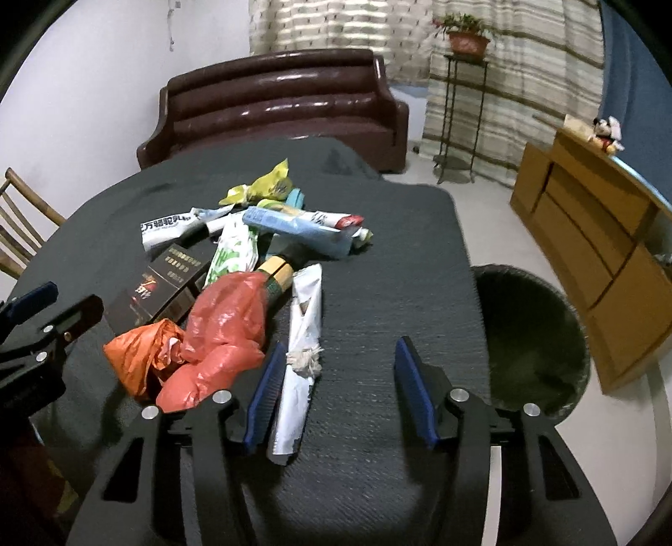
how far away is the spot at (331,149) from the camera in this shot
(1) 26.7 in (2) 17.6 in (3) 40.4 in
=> (2)
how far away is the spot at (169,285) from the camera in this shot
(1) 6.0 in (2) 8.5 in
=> (1)
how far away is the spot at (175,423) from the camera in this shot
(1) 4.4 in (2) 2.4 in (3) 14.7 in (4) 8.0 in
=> (2)
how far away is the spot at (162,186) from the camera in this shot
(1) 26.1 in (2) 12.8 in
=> (2)
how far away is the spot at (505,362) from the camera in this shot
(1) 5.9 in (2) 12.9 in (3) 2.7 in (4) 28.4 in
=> (2)
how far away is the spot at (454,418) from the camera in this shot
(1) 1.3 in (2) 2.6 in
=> (2)
